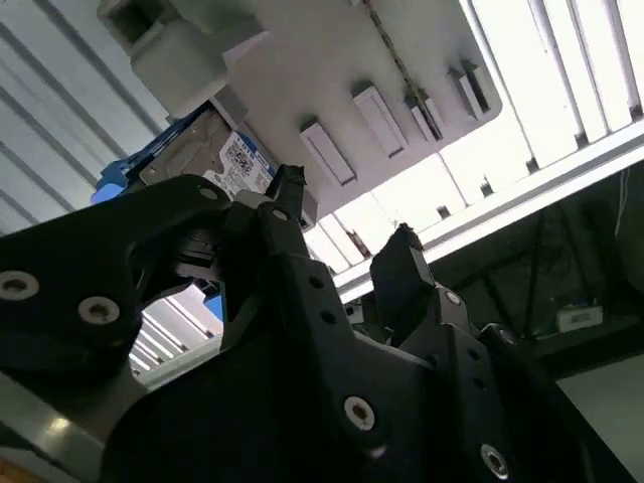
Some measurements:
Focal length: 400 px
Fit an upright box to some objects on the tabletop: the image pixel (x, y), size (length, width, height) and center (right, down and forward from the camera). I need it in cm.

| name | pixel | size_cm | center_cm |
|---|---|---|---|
| white plastic fixture | [463, 85] | [3.5, 0.8, 2.0] | [10.0, -10.3, 27.7] |

